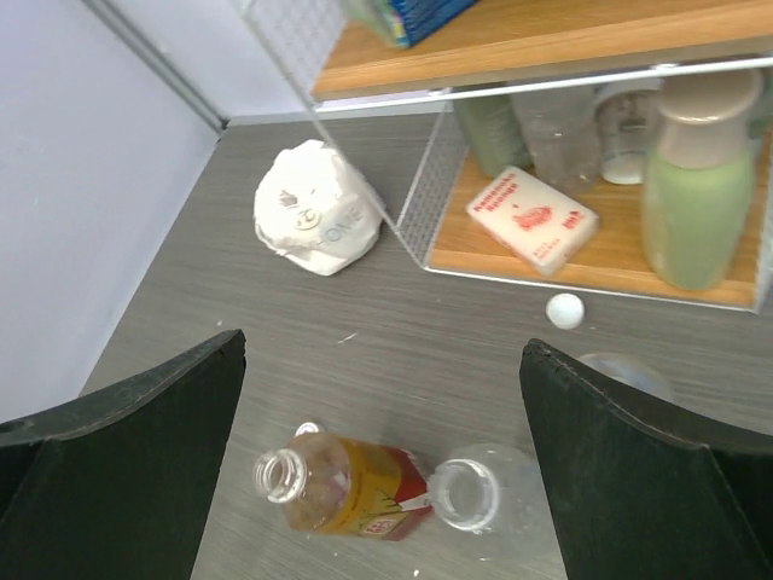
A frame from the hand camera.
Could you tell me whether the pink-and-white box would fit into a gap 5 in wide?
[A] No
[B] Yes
[B]

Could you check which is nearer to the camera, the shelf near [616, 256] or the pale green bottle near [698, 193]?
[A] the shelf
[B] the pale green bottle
[B]

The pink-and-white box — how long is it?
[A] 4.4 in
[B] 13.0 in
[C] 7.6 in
[A]

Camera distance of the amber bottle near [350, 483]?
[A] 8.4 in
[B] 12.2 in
[B]

